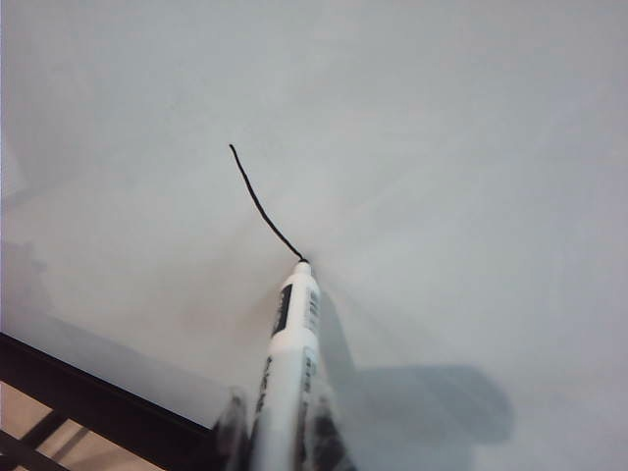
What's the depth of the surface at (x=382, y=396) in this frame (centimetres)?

21.3

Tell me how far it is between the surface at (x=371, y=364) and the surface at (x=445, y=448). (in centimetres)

5.2

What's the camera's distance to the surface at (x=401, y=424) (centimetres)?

21.4

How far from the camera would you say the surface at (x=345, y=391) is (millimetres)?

223

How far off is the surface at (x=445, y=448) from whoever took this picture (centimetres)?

20.7

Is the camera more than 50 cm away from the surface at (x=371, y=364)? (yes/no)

No.

